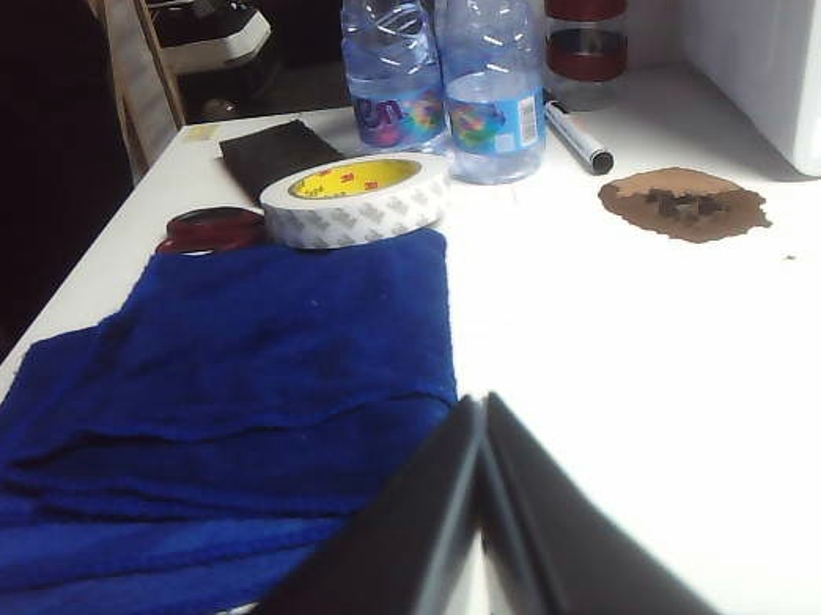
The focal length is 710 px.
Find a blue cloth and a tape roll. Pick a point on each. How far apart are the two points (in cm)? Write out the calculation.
Blue cloth: pixel (173, 449), depth: about 30.4 cm
Tape roll: pixel (365, 198), depth: about 40.7 cm
Offset in the image plane: about 13.0 cm
Depth offset = 40.7 - 30.4 = 10.3 cm
Straight-line distance = sqrt(offset in the image plane^2 + depth offset^2) = sqrt(13.0^2 + 10.3^2) = 16.6 cm
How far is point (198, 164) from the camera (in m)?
0.590
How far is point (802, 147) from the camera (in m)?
0.440
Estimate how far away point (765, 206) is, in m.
0.431
